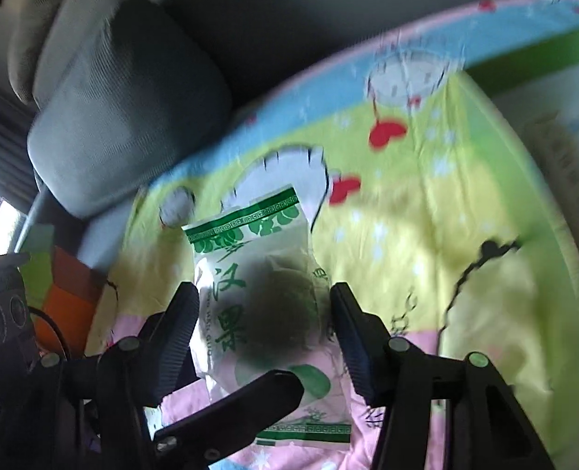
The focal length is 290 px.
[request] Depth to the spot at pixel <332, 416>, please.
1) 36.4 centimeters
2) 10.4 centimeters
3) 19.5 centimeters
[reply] 2) 10.4 centimeters
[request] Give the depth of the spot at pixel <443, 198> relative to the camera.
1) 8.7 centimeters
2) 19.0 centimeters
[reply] 2) 19.0 centimeters
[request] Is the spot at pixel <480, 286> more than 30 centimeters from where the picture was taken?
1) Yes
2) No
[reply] 2) No
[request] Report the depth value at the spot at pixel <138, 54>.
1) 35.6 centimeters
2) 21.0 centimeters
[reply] 1) 35.6 centimeters
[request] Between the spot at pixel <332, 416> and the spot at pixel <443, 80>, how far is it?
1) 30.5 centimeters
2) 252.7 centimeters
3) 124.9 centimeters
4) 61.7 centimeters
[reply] 1) 30.5 centimeters
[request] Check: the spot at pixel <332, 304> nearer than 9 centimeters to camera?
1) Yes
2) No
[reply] 2) No
